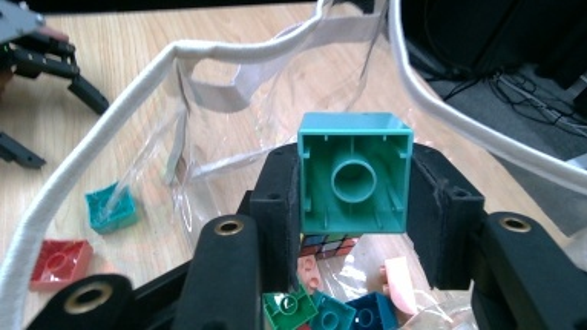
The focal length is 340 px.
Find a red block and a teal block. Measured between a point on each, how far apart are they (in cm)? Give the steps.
Red block: at (63, 257), depth ≈ 24.3 cm
Teal block: at (114, 218), depth ≈ 26.8 cm
Difference across the image ≈ 3.1 cm
Depth difference = 26.8 − 24.3 = 2.5 cm
Straight-line distance = √(difference across the image² + depth difference²) = √(3.1² + 2.5²) = 4.0 cm
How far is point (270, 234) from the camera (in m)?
0.071
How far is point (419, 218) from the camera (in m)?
0.085
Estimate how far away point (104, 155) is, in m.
0.325
